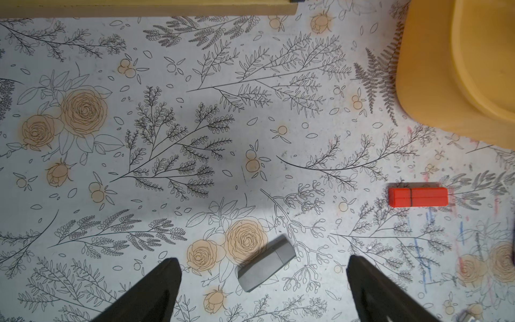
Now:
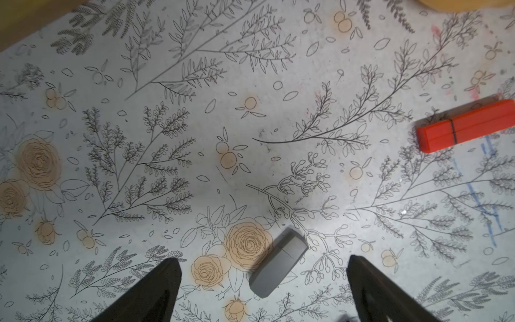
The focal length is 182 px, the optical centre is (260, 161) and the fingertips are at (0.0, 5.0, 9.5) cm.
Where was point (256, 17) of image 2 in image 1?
[303, 76]
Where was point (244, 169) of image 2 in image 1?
[263, 176]
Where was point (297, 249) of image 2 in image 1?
[286, 255]
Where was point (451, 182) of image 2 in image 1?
[404, 233]
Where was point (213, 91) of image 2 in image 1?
[258, 112]
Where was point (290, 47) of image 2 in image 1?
[320, 104]
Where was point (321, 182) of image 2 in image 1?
[317, 206]
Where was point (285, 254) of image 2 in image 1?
[277, 256]
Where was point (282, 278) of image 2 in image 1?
[266, 278]
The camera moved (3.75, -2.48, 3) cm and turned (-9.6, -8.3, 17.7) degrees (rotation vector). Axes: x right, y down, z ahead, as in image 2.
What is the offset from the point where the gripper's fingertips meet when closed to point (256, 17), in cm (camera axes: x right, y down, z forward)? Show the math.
In image 1: (303, 76)
Lens distortion: small
With the camera's turn undone = (303, 76) rotated by (9.6, 8.3, -17.7) degrees = (300, 16)
Shift in x = 300 - 256 = 44 px
Pixels from centre = 300 - 260 = 40 px
Depth = (focal length * move right - pixels from centre * move ahead) / shift = (182 * 3.75 - 40 * 3) / 44 = (682.5 - 120) / 44 = 562.5 / 44 = 12.8 cm
Right of the camera ~ -0.3 cm
Down from the camera ~ -9.6 cm
Offset = (right, down, depth) - fingertips = (-0.3, -9.6, 12.8) - (0.0, 5.0, 9.5) = (-0.3, -14.6, 3.3) cm
If I closed now, would that point be between the fingertips? no
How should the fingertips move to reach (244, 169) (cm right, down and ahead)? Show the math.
In image 1: (263, 176)
Lens distortion: small
With the camera's turn undone = (263, 176) rotated by (9.6, 8.3, -17.7) degrees = (289, 140)
Shift in x = 289 - 244 = 45 px
Pixels from centre = 289 - 260 = 29 px
Depth = (focal length * move right - pixels from centre * move ahead) / shift = (182 * 3.75 - 29 * 3) / 45 = (682.5 - 87) / 45 = 595.5 / 45 = 13.2 cm
Right of the camera = (x - centre x) * depth / focal length = (244 - 260) * 13.2 / 182 = -1.2 cm
Down from the camera = (y - centre y) * depth / focal length = (169 - 161) * 13.2 / 182 = 0.6 cm
Offset = (right, down, depth) - fingertips = (-1.2, 0.6, 13.2) - (0.0, 5.0, 9.5) = (-1.2, -4.4, 3.7) cm
If I closed now, would that point be between the fingertips? no
